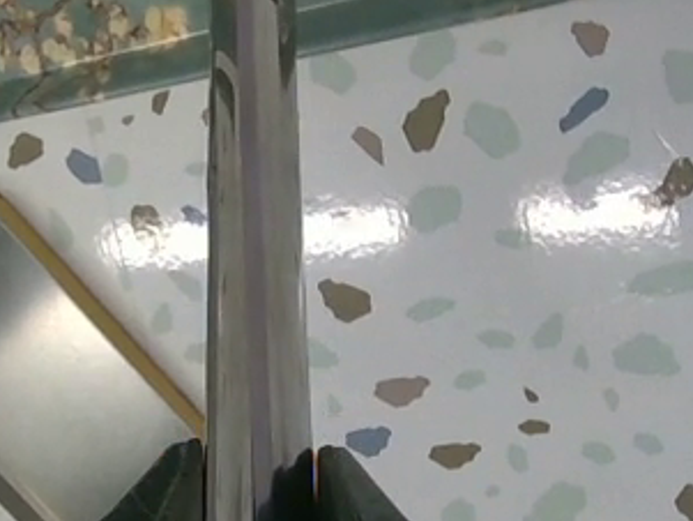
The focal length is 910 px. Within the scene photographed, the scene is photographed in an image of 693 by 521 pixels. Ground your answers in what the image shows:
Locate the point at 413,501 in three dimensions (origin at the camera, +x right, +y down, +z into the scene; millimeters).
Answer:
(25, 91, 340)

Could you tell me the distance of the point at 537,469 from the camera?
1.045 ft

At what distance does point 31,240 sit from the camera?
340 mm

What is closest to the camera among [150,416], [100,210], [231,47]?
[231,47]

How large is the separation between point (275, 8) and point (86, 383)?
10.22 inches

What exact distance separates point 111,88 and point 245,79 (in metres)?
0.171

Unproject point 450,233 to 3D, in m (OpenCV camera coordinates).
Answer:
(0.033, -0.008, 0.297)

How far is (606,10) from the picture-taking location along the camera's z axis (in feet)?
0.856

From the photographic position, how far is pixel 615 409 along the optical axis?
302mm

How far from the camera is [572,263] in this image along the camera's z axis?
11.38 inches

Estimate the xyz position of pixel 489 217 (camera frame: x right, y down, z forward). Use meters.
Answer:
(0.044, -0.013, 0.292)

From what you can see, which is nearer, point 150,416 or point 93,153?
point 93,153

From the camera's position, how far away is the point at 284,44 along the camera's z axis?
14.6 cm

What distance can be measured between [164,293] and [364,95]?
0.361ft

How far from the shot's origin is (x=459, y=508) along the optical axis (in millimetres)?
335

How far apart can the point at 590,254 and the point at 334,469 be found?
0.180 metres

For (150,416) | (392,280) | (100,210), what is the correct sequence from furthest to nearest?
(150,416) → (100,210) → (392,280)

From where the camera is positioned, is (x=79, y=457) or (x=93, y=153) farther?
(x=79, y=457)

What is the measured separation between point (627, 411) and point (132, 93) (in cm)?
19.8

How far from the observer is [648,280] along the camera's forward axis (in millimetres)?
284

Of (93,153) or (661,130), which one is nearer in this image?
(661,130)

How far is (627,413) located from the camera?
301mm

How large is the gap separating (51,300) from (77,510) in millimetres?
106
